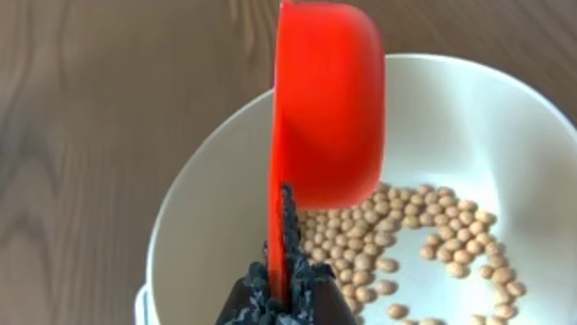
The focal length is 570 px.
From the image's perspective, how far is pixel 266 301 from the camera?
8.9 cm

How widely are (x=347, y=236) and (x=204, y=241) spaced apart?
0.069m

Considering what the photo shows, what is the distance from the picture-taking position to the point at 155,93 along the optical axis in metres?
0.495

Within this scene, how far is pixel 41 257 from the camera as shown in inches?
16.03

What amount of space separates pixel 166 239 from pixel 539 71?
0.262m

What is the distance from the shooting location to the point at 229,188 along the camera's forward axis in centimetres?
27.2

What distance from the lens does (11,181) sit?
48.2 centimetres

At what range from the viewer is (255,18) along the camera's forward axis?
52.1cm

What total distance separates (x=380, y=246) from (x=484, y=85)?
8.7 centimetres

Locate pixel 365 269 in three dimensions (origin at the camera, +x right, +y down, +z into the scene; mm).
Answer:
(34, 48, 265)

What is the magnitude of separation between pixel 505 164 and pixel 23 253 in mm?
340

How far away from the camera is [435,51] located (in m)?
0.410

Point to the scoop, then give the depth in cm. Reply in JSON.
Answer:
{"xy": [328, 125], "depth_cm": 12.5}

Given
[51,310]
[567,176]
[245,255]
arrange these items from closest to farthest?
[567,176], [245,255], [51,310]

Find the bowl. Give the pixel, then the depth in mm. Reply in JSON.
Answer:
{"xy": [537, 164], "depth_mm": 225}

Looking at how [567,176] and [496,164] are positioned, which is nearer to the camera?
[567,176]

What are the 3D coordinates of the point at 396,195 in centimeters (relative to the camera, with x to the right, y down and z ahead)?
(5.3, 1.6, 28.5)

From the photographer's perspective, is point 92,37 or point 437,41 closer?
point 437,41

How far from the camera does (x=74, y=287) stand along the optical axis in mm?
377
